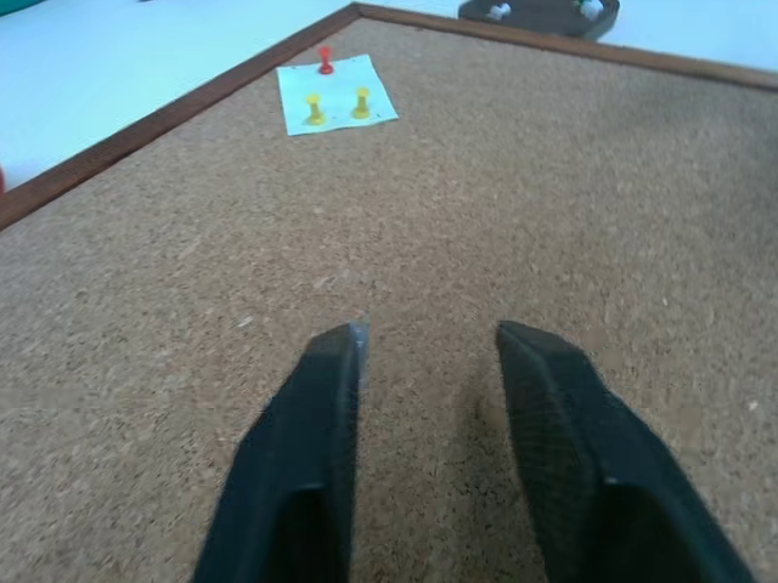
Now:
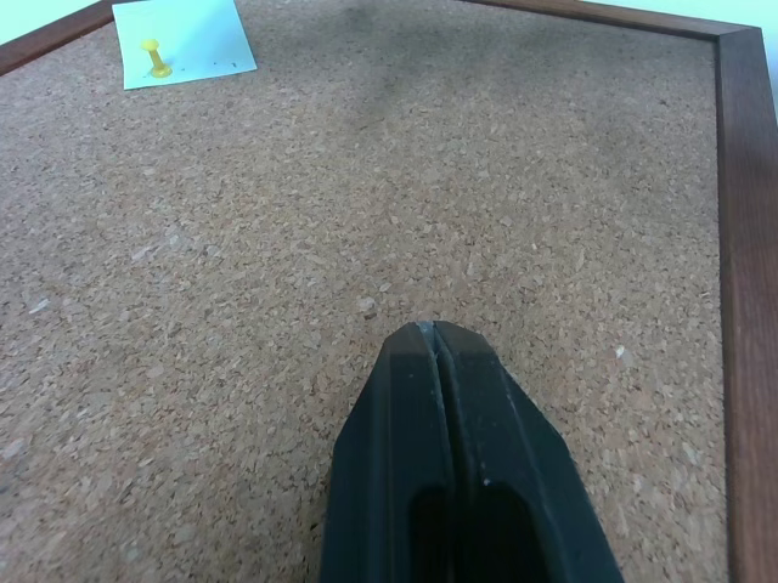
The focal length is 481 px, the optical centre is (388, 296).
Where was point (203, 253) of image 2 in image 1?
[372, 286]
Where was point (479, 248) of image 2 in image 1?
[613, 299]
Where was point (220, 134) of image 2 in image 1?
[374, 179]
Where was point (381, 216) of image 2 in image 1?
[522, 264]
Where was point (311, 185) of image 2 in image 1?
[458, 231]
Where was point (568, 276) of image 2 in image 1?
[699, 331]
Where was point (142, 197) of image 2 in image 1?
[315, 233]
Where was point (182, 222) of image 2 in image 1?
[351, 258]
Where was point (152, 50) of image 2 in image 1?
[313, 103]
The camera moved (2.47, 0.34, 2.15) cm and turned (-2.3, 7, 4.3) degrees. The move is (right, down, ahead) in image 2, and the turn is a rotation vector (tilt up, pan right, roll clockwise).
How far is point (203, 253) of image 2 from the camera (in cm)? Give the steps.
Same point in image 1: (372, 286)
Lens distortion: small
With the camera's turn undone = (372, 286) rotated by (2.3, -7, -4.3) degrees = (311, 270)
Parallax in x = 311 - 203 = 108 px
Pixels from centre = 311 - 388 = -77 px
Depth = (focal length * move right - pixels from centre * move ahead) / parallax = (481 * 2.47 - (-77) * 2.15) / 108 = (1188.07 - (-165.55)) / 108 = 1353.62 / 108 = 12.5 cm
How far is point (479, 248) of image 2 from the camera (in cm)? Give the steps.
Same point in image 1: (613, 299)
Lens distortion: small
With the camera's turn undone = (613, 299) rotated by (2.3, -7, -4.3) degrees = (544, 266)
Parallax in x = 544 - 479 = 65 px
Pixels from centre = 544 - 388 = 156 px
Depth = (focal length * move right - pixels from centre * move ahead) / parallax = (481 * 2.47 - 156 * 2.15) / 65 = (1188.07 - 335.4) / 65 = 852.67 / 65 = 13.1 cm
